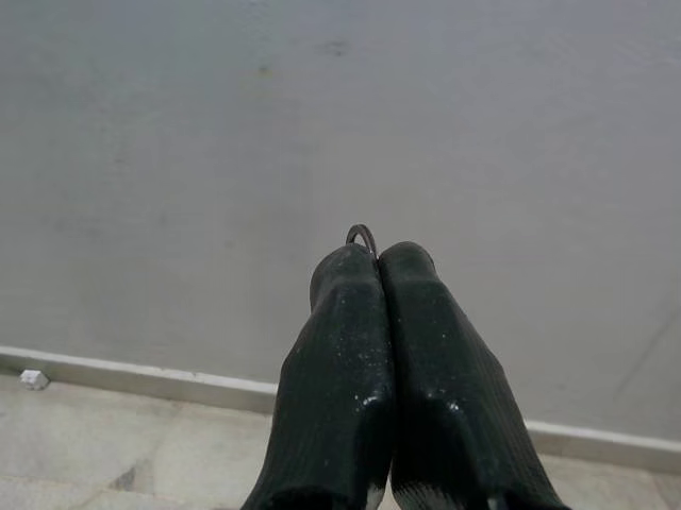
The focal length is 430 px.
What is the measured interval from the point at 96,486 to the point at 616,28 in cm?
98.9

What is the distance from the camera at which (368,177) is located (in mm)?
515

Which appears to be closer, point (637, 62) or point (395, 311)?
point (395, 311)

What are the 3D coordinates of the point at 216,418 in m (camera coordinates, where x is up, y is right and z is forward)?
(-0.333, -0.243, 0.847)

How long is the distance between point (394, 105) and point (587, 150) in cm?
21.9

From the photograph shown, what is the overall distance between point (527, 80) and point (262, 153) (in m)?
0.297

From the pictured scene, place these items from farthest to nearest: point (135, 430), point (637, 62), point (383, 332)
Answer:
point (135, 430)
point (637, 62)
point (383, 332)

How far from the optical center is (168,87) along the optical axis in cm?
47.2

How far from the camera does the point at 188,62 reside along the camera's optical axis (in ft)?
1.486

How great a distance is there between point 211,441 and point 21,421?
0.366 metres

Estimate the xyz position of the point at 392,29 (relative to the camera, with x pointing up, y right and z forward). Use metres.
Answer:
(0.214, 0.051, 0.415)

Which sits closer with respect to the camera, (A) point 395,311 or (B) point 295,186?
(A) point 395,311

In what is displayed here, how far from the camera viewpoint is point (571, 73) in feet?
1.390

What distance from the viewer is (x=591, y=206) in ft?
1.682

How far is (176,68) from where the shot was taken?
0.459 m

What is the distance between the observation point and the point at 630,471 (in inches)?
32.38

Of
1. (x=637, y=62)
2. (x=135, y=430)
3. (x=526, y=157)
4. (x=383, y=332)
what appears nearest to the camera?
(x=383, y=332)

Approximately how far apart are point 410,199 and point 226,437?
1.961 ft

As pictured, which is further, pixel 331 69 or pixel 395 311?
pixel 331 69

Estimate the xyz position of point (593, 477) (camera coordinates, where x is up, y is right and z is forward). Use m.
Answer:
(-0.431, 0.479, 0.809)

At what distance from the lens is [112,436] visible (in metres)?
0.810

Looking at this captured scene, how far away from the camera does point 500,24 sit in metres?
0.404

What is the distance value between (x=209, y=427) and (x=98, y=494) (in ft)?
0.667
